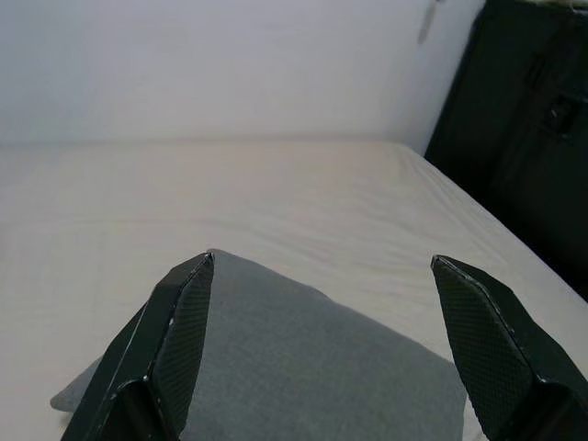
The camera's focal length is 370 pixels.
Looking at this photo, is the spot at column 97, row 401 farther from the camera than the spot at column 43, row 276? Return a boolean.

false

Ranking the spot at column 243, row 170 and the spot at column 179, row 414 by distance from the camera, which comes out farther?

the spot at column 243, row 170

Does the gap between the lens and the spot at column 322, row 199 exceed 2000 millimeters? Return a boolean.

false

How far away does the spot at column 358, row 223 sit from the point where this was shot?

about 796 millimeters

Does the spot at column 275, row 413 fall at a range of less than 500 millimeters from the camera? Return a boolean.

true

